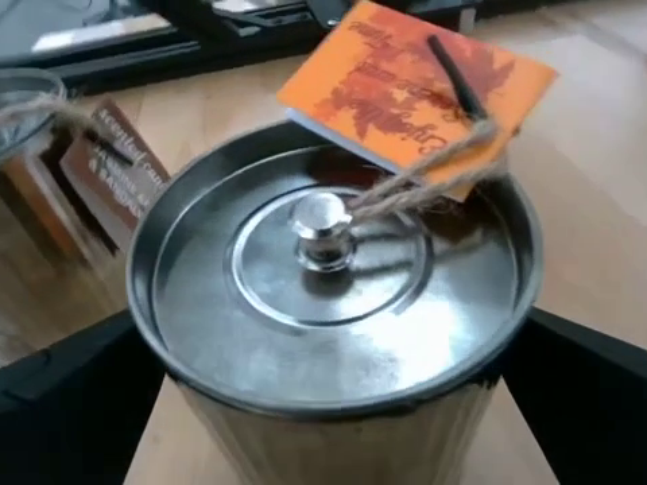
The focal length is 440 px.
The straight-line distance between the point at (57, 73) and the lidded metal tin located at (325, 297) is 36 centimetres.
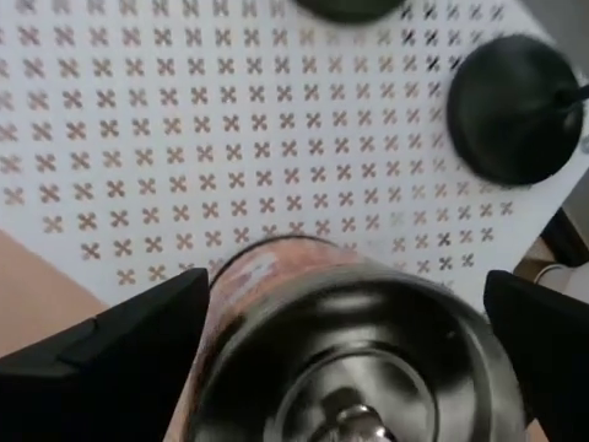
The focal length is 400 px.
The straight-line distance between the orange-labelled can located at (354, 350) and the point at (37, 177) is 13 centimetres.
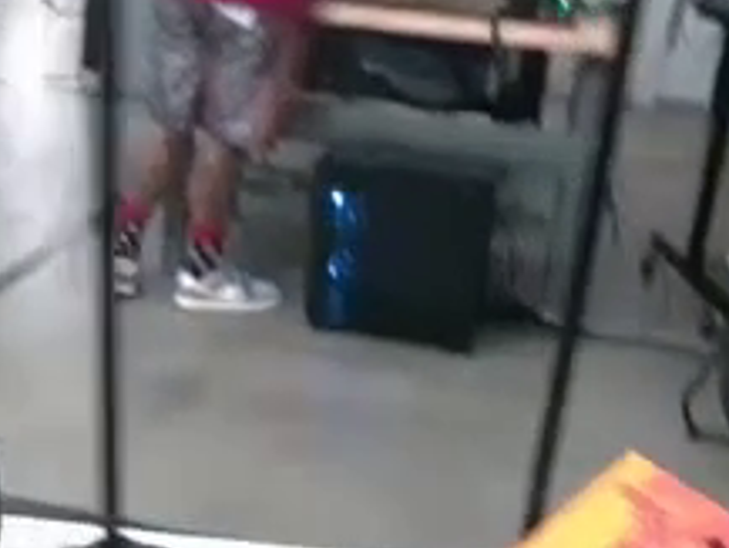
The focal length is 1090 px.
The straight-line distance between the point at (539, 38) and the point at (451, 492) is 114 centimetres.
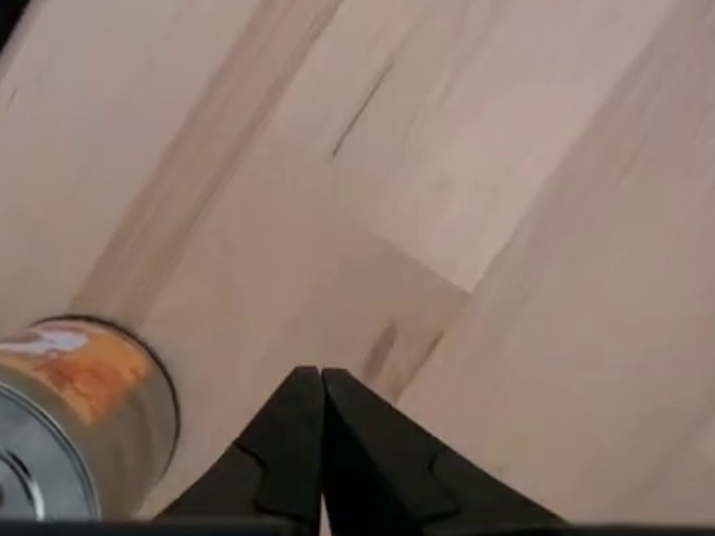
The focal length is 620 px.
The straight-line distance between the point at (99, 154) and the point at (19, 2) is 6 centimetres.
